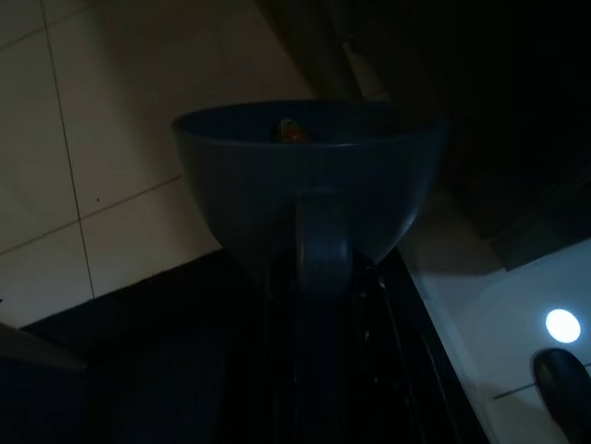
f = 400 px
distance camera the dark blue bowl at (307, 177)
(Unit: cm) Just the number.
11.3

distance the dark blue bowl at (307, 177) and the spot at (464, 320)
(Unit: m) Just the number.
0.594

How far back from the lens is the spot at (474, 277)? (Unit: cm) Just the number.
63.9

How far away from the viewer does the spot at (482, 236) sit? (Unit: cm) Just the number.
64.9

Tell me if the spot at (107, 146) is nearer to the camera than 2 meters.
Yep

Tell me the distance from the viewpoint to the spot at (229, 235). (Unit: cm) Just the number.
14.2

